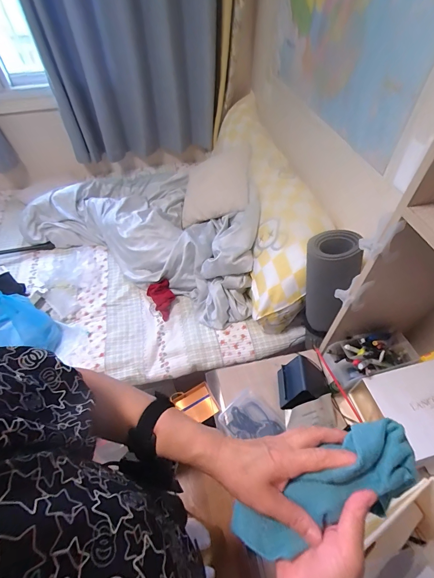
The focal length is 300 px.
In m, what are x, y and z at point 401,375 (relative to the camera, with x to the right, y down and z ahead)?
(0.438, 0.206, 0.706)

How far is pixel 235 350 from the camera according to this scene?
120.8 cm

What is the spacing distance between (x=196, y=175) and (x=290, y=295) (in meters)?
0.909

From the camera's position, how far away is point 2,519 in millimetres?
169

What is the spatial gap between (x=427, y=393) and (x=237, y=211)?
1005mm

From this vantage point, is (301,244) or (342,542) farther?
(301,244)

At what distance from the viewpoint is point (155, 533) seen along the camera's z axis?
9.17 inches

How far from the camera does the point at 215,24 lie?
1.445 m

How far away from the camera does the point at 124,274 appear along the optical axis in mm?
1423

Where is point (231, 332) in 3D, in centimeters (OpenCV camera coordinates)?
(6.1, 18.2, 123.9)

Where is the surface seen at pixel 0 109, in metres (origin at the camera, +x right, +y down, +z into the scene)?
(-1.133, -0.943, 1.559)

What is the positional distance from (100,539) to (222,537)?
45.31 inches

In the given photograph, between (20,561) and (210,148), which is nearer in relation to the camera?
(20,561)

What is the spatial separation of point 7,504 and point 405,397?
0.757m

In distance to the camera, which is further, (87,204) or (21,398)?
(87,204)

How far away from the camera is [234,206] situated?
1410mm

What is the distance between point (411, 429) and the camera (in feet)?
2.093

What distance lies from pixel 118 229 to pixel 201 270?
44.8 centimetres

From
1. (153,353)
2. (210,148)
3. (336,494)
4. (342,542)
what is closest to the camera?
(342,542)

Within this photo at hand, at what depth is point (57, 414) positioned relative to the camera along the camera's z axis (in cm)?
28.8

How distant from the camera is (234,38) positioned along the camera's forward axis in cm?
140.2

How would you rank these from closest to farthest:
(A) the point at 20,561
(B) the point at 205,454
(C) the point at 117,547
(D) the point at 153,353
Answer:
(A) the point at 20,561, (C) the point at 117,547, (B) the point at 205,454, (D) the point at 153,353

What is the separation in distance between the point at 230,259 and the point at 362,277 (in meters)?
0.646
